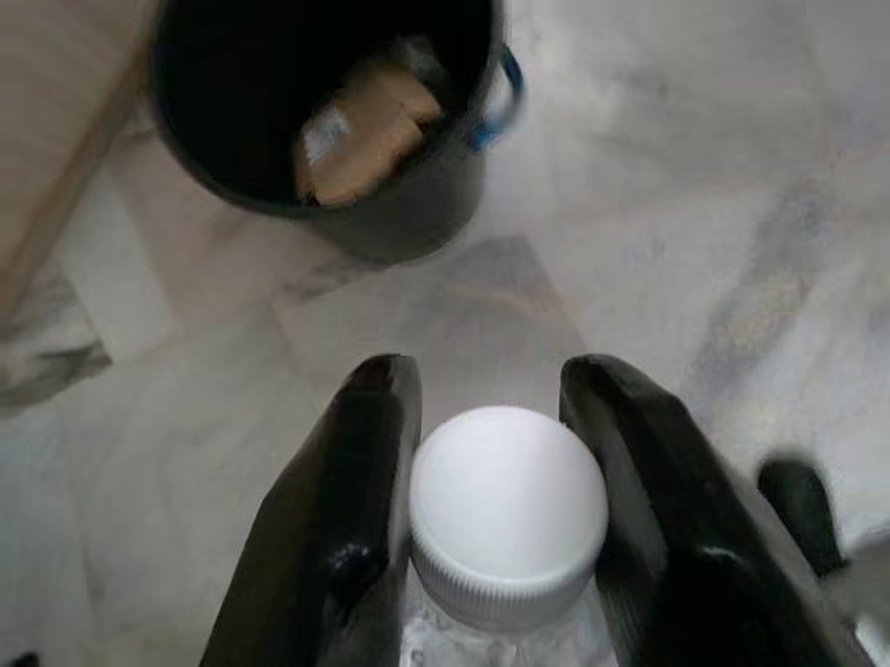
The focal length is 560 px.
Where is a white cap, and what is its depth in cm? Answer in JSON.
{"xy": [509, 507], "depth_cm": 7.1}
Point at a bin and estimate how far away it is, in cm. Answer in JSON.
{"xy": [319, 127], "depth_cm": 62.3}
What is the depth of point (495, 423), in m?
0.082
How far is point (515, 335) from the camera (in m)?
0.677
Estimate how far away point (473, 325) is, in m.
0.686
